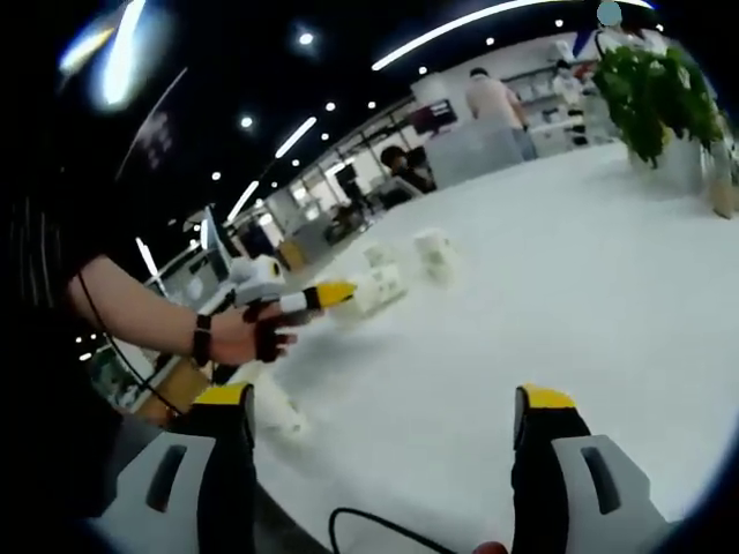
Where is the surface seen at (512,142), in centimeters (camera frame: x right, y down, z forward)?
(57.2, -61.0, 84.6)

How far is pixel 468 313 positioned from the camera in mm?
286

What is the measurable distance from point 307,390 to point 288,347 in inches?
6.84

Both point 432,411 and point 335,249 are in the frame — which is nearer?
point 432,411

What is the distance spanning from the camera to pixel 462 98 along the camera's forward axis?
3627 mm

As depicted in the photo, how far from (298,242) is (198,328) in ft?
17.420

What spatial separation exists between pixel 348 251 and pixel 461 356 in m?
0.740

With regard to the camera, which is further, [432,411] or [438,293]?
[438,293]

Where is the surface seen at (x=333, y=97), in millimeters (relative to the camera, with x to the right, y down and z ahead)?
(-898, -3340, 3485)

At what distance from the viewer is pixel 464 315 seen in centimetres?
28.5

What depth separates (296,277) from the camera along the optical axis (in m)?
4.959

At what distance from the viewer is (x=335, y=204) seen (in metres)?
5.777

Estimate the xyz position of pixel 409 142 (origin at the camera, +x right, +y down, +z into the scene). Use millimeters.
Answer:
(647, -3329, 5214)

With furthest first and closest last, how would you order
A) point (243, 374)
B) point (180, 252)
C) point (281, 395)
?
point (180, 252) > point (243, 374) > point (281, 395)

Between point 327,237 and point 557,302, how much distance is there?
561.5cm

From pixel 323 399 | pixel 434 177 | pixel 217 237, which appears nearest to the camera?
pixel 323 399

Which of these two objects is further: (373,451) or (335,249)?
(335,249)

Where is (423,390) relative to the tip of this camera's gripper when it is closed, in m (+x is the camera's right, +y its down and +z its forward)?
(0.029, 0.052, 0.093)

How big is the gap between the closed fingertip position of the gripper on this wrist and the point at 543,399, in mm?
76

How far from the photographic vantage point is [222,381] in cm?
44.9

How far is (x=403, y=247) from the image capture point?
2.055 ft

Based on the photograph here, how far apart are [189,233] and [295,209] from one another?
286.9cm

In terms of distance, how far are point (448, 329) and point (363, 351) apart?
0.401 feet

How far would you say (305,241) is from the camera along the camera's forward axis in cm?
532.9

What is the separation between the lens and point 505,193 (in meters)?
0.605

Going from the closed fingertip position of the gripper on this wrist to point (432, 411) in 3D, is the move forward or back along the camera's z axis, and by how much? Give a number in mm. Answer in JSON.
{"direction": "forward", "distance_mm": 66}

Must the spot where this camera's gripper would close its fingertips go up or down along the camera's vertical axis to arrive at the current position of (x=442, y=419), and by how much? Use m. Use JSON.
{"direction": "down", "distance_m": 0.064}
